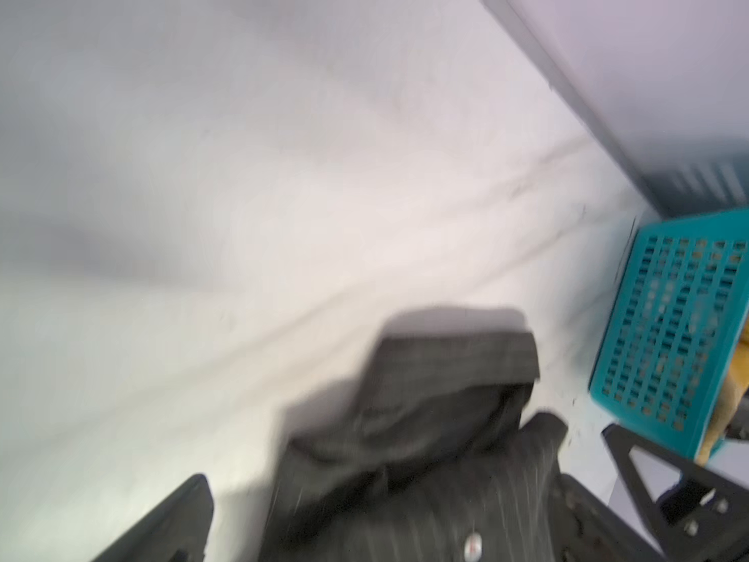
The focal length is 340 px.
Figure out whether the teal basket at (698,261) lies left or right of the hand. right
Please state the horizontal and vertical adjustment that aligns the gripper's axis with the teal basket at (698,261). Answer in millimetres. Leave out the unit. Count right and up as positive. [+298, -24]
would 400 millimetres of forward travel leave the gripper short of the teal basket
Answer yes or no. No
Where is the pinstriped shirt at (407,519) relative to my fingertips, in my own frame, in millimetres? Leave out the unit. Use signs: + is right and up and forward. [+14, -94, +55]
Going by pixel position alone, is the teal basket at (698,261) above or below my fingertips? Above
